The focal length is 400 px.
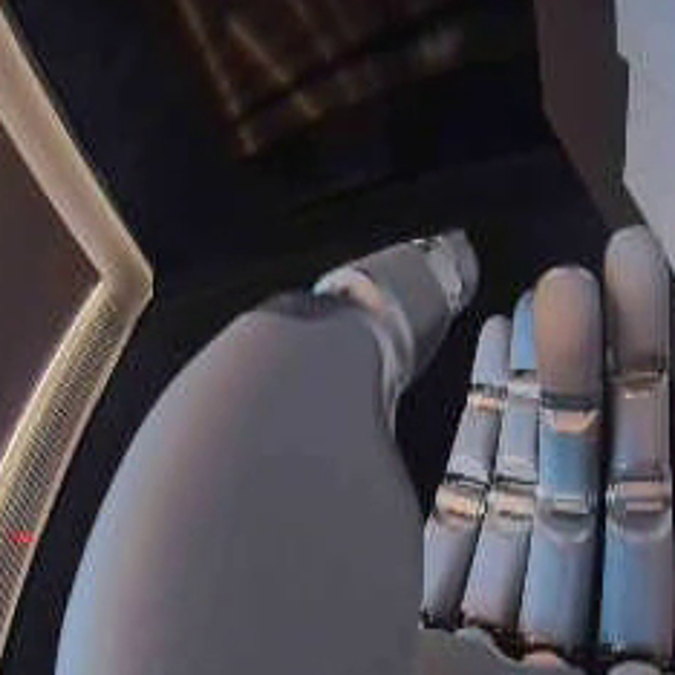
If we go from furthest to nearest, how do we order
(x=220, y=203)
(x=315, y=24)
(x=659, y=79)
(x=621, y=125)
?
1. (x=220, y=203)
2. (x=315, y=24)
3. (x=621, y=125)
4. (x=659, y=79)

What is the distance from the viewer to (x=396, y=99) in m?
1.121

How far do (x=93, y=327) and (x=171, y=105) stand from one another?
0.736m

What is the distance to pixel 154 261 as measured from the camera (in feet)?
5.556

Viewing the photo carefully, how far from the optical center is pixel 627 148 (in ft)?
0.981

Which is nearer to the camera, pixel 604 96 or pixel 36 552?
pixel 604 96

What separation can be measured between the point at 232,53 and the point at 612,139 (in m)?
1.186

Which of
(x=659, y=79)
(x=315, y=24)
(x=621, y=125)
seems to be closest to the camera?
(x=659, y=79)

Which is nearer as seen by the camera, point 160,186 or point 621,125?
point 621,125

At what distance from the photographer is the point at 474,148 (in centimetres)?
112.3

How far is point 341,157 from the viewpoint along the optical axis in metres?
1.269

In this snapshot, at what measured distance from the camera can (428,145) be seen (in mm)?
1157

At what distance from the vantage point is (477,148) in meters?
1.116

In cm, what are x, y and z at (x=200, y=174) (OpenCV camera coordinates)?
(-51.7, -49.6, 139.0)

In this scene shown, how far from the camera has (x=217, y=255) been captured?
1512 mm

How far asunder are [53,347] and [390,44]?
1.430 meters

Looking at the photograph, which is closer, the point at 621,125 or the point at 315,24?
the point at 621,125

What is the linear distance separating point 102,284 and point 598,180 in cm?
163.7

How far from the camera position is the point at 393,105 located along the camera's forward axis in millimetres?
1133

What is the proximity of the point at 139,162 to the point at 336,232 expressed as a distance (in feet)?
2.855

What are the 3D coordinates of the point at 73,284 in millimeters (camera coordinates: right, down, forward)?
(-1031, -191, 1338)

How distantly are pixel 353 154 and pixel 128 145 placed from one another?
89.4cm

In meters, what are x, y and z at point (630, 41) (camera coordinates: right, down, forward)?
(0.229, -0.204, 0.228)
